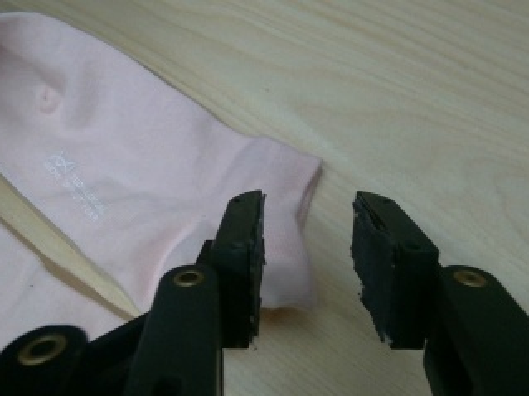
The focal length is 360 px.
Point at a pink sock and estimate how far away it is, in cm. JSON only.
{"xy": [121, 159], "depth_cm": 16.1}
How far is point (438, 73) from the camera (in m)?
0.159
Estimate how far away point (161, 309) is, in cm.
6.3
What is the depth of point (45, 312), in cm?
13.9
